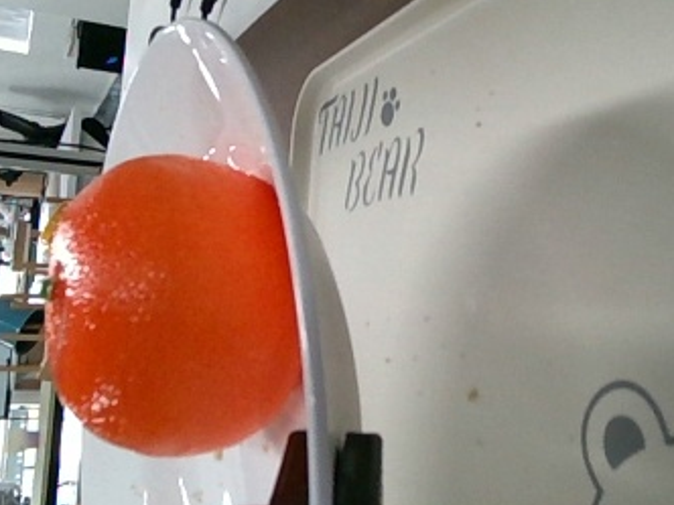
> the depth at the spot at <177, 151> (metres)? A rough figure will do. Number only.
0.25
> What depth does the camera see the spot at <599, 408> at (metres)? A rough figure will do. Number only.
0.23
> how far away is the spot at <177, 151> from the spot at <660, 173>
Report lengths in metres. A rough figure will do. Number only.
0.14
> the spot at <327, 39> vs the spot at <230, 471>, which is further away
spot at <327, 39>
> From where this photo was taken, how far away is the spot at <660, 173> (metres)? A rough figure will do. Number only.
0.21
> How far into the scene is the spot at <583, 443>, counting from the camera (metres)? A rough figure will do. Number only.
0.23
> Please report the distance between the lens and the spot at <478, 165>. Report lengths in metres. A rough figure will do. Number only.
0.30
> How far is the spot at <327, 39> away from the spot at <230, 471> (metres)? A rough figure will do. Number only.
0.29
